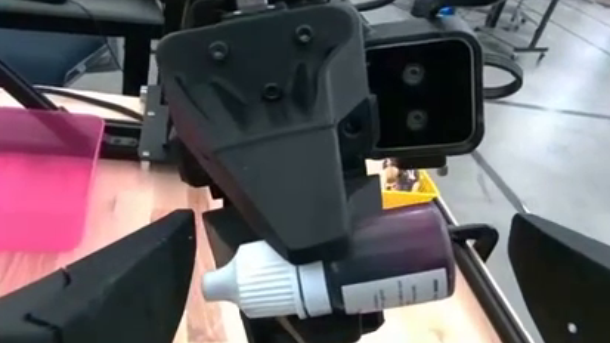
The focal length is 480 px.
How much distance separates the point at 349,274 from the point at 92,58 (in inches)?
67.56

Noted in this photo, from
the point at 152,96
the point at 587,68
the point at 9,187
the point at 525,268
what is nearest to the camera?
the point at 525,268

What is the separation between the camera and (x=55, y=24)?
900 millimetres

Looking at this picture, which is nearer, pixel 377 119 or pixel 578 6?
pixel 377 119

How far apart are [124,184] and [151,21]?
17.79 inches

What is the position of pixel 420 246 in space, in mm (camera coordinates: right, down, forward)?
(24, 16, 103)

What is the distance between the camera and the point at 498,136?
10.578ft

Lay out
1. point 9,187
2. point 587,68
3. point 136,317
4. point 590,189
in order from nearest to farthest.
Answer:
1. point 136,317
2. point 9,187
3. point 590,189
4. point 587,68

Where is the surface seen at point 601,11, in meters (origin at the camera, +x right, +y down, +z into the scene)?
(3.806, -2.052, 5.988)

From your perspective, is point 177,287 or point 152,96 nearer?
point 177,287

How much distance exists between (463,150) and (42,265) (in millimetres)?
466

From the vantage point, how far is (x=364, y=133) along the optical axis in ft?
0.55

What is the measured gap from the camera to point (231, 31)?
0.13 metres

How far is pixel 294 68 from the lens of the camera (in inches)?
5.29

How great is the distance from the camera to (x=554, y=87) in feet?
14.28

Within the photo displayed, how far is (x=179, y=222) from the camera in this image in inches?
3.92

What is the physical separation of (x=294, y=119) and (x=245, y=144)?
0.01 m

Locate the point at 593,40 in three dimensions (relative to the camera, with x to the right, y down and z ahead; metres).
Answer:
(3.451, -1.565, 5.618)

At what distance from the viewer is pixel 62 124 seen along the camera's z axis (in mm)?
615

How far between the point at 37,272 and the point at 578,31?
664.7 cm

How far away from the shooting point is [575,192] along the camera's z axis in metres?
2.82

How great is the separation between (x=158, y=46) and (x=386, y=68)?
0.09 meters

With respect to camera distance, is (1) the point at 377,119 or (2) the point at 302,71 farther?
(1) the point at 377,119
